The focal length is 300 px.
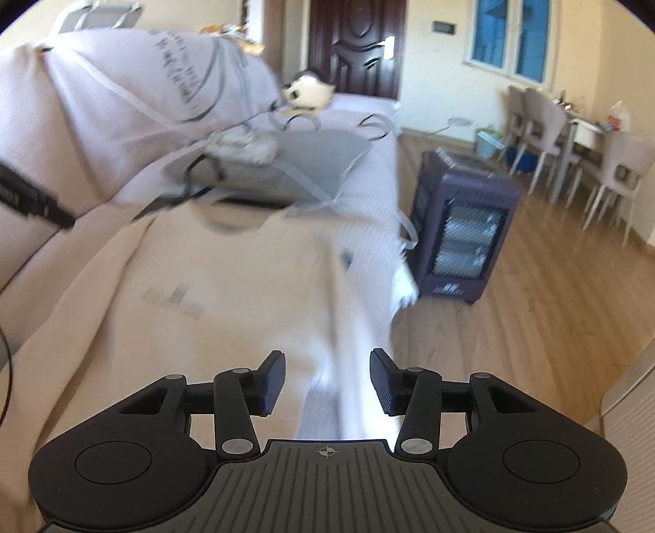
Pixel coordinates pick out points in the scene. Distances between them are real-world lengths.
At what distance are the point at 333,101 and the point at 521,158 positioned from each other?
5.989 feet

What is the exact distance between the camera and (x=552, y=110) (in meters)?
1.45

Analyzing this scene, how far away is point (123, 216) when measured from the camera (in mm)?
470

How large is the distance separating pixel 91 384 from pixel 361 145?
68.0 centimetres

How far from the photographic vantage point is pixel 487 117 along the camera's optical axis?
8.276ft

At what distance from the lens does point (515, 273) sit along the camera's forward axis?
3.551 ft

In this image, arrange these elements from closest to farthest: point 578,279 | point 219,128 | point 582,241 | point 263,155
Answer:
point 263,155 < point 219,128 < point 578,279 < point 582,241

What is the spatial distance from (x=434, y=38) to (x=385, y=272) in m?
3.12

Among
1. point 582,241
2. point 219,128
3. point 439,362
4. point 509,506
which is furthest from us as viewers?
point 582,241

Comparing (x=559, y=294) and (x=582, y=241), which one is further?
(x=582, y=241)

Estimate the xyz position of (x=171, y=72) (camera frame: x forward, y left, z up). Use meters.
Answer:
(0.696, 0.499, 0.664)

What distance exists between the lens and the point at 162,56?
2.138ft

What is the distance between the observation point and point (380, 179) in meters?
0.65

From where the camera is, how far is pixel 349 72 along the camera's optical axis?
2.69 metres

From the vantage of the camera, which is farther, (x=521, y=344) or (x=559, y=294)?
(x=559, y=294)

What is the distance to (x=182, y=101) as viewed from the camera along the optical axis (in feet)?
2.46

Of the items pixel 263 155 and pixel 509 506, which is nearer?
pixel 509 506

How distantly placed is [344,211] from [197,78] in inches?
33.12

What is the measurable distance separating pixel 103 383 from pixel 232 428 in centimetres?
27.3

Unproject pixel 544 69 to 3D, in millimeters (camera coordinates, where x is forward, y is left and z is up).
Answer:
(1937, -2197, 2187)

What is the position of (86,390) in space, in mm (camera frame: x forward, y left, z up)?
(226, 250, -110)

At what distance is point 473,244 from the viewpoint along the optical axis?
30.65 inches

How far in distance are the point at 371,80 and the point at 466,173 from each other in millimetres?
2756
